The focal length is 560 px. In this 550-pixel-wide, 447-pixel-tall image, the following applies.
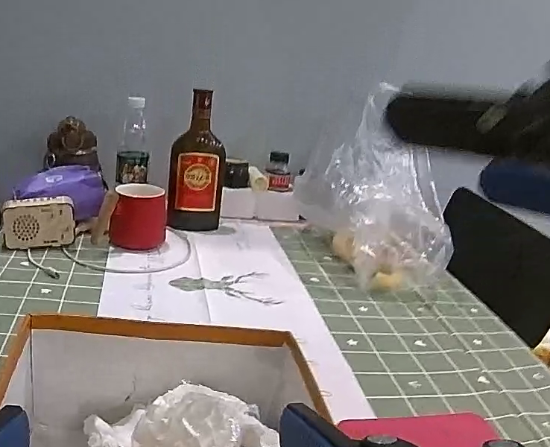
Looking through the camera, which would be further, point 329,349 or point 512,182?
point 329,349

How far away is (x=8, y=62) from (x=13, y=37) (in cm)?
5.0

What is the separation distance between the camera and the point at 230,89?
42.85 inches

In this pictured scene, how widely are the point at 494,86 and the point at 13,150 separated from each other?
108.2 cm

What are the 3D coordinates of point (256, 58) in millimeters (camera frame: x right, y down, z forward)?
(-27, -329, 1082)

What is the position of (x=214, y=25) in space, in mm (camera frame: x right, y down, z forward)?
(-105, -388, 1040)

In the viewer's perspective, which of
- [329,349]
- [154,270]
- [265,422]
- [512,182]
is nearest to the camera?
[512,182]

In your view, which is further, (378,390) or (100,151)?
(100,151)

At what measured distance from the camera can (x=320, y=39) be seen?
1100mm

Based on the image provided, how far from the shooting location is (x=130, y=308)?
665mm

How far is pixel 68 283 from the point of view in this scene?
70.6cm

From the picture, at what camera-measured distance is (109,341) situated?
1.338 ft

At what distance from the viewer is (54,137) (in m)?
0.961

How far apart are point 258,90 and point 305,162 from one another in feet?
0.590

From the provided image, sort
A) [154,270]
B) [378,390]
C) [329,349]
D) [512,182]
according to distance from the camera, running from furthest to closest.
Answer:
[154,270] > [329,349] > [378,390] > [512,182]

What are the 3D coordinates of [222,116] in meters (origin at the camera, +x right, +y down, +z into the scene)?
(-0.100, -0.214, 1.099)

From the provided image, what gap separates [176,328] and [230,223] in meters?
0.624

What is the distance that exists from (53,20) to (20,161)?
0.292m

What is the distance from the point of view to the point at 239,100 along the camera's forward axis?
1.098 m

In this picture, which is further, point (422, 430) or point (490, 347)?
point (490, 347)

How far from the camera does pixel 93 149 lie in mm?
995

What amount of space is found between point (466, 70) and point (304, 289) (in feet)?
2.382

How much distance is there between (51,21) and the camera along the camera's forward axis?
3.145ft
